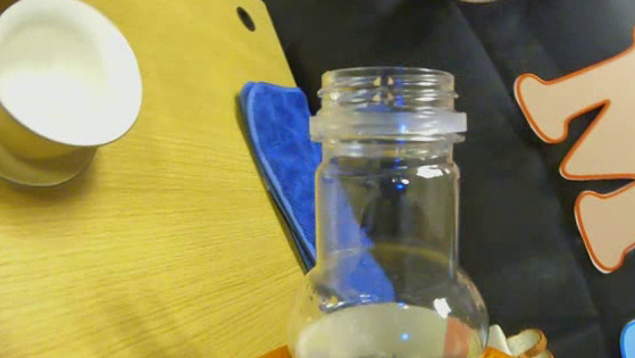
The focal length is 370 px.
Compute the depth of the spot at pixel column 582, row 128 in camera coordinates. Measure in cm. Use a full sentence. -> The camera is separated from the spot at pixel column 582, row 128 by 47.0 centimeters.
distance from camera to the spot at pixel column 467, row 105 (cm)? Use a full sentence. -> The z-distance from the camera to the spot at pixel column 467, row 105 is 55.3 centimeters.
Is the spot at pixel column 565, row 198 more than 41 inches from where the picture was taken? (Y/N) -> N
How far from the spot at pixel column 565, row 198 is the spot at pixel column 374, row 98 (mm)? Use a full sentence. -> In the real scene, the spot at pixel column 374, row 98 and the spot at pixel column 565, row 198 are separated by 549 millimeters, point to point.
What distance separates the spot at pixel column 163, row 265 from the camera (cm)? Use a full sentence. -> The depth of the spot at pixel column 163, row 265 is 23.3 centimeters.
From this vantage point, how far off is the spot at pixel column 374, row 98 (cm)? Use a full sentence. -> Looking through the camera, the spot at pixel column 374, row 98 is about 8.7 centimeters away.
